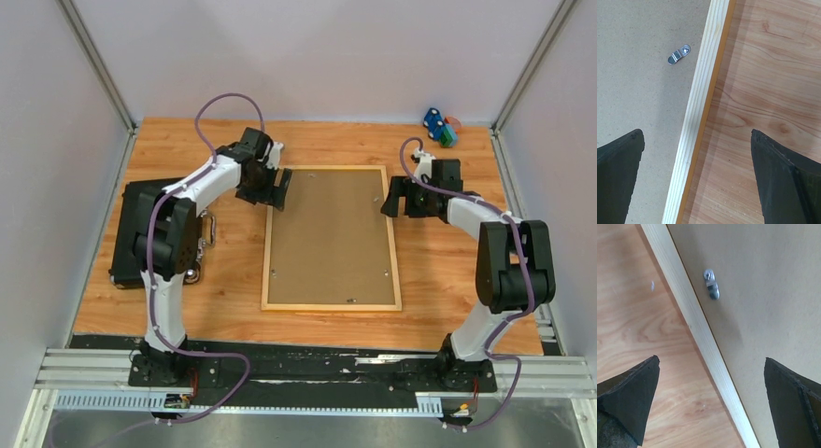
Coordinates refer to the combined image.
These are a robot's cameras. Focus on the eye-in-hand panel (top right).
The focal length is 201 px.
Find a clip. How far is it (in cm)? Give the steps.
Position in the image: (679, 55)
Edges: (668, 62), (689, 46)
Apparent size = sqrt((689 - 668)^2 + (62 - 46)^2) = 26 px
Real size: about 2.4 cm
Distance = focal length * real size / apparent size = 201 * 2.4 / 26 = 18.6 cm
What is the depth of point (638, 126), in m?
0.20
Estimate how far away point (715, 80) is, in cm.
17.4
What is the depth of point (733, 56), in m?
0.17
